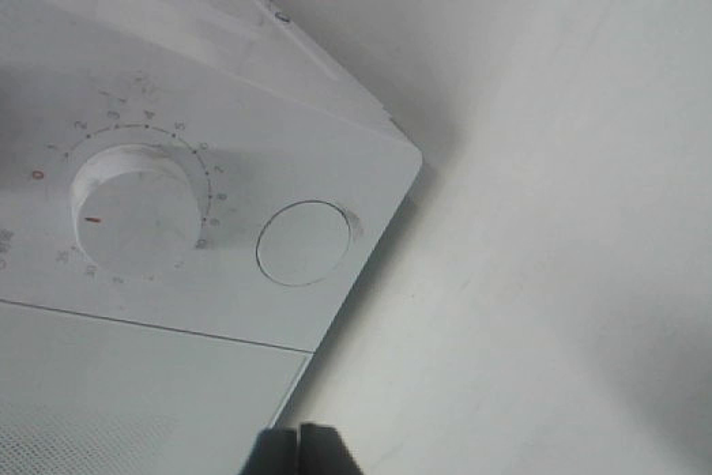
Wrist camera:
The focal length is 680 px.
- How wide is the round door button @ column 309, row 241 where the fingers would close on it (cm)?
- Around 3.4 cm
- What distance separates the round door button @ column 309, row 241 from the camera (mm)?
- Around 238 mm
